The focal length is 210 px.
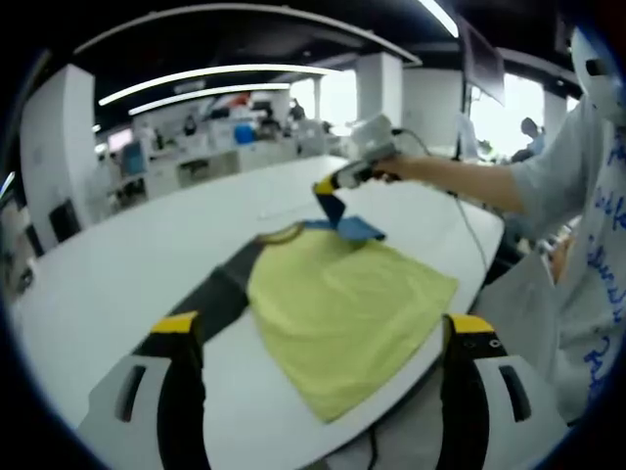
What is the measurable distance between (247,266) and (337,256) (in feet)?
0.668

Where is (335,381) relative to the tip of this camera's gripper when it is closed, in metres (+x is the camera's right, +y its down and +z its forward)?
(0.022, 0.155, 0.102)

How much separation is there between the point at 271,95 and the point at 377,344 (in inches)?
288.94

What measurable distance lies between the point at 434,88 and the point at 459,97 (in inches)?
25.55

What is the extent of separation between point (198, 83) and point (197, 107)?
80.1 centimetres

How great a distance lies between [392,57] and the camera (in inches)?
126.90

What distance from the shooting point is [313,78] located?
5.182 metres

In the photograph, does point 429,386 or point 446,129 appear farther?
point 446,129

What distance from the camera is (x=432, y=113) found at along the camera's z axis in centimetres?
385.9

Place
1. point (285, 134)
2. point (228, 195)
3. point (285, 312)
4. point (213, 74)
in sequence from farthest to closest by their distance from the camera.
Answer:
point (213, 74), point (285, 134), point (228, 195), point (285, 312)

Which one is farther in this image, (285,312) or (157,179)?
(157,179)

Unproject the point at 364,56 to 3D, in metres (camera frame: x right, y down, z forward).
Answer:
(0.986, -3.891, 3.413)

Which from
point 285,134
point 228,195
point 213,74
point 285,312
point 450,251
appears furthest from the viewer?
point 213,74

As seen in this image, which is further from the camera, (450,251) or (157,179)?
(157,179)

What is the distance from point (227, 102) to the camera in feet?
16.580

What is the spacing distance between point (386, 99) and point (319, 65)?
2517mm

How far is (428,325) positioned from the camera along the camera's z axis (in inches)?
11.62

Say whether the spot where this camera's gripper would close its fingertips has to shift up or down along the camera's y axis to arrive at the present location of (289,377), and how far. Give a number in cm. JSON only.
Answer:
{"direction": "down", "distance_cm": 15.6}

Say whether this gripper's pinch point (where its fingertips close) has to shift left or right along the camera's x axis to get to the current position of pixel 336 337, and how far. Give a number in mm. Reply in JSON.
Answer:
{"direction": "right", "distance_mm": 28}

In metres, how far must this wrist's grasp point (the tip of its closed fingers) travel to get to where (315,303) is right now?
0.246

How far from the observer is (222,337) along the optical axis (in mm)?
283

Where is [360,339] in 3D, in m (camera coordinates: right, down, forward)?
(0.062, 0.171, 0.288)

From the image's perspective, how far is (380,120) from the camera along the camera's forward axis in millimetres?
307

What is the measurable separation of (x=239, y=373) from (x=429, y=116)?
5.461 metres

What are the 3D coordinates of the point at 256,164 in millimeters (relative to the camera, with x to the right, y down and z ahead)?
(-788, -803, 2401)

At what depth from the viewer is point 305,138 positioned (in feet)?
8.361

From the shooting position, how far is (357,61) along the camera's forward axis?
3.609 metres
